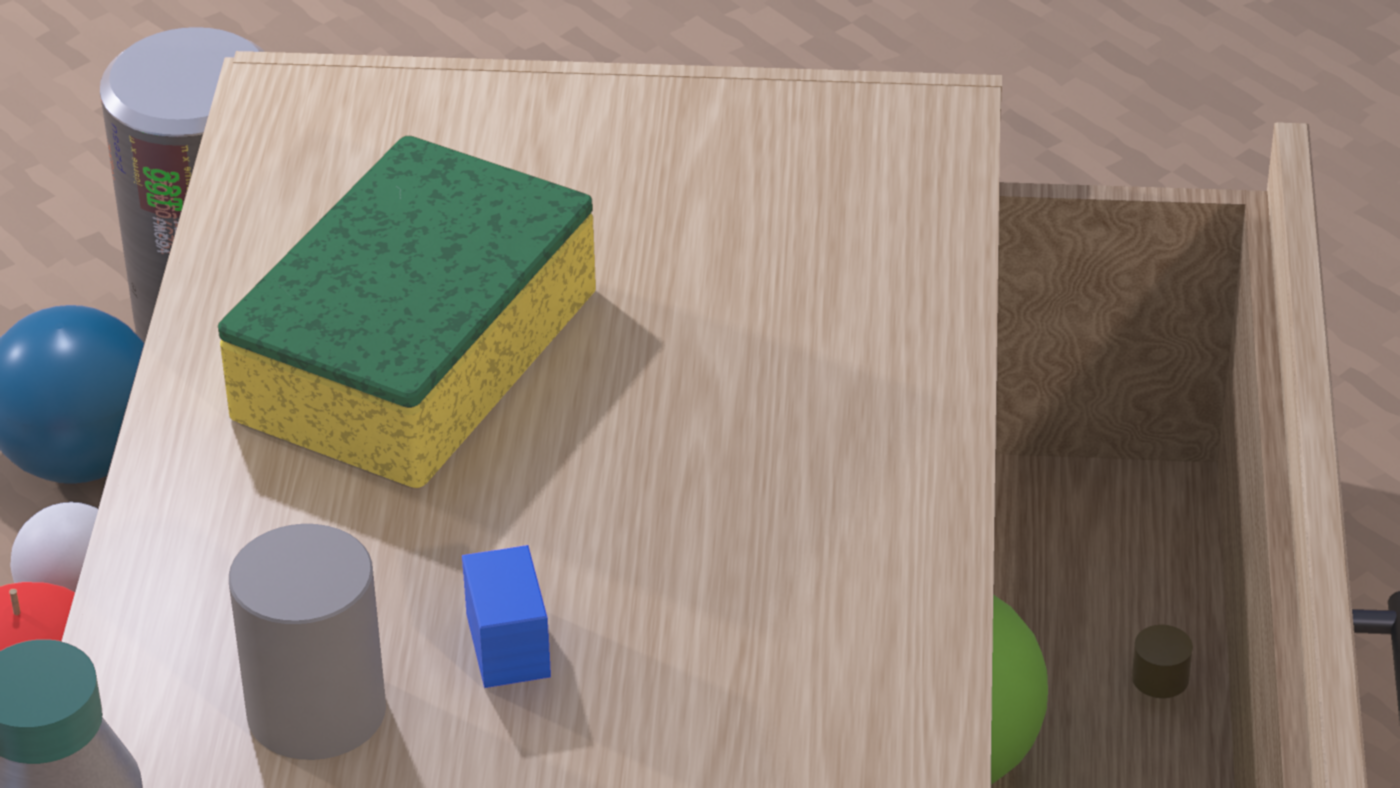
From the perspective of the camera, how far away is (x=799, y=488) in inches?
45.17

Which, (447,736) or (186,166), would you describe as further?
(186,166)

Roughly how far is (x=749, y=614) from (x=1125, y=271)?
28.9 centimetres

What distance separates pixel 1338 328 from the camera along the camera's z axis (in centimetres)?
146.4

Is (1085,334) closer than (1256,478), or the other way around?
(1256,478)

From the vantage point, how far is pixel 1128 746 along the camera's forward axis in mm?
1284

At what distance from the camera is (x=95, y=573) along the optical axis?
1123 millimetres

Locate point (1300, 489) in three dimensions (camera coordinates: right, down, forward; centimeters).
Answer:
(18.8, 3.0, 116.4)

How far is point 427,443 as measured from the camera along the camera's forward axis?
3.739 ft

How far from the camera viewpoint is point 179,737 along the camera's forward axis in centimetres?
107.1

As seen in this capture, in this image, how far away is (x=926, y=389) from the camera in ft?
3.88

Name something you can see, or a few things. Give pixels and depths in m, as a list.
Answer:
- sponge (409, 310): 1.152 m
- cylinder (308, 640): 1.031 m

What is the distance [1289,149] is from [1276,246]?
1.43 inches

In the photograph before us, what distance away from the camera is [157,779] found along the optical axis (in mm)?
1059

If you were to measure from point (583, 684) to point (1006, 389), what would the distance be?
337 mm

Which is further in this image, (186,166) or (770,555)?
(186,166)

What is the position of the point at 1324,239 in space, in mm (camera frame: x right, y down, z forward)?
(253, -63, 1506)

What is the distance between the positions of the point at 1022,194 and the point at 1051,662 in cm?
16.6
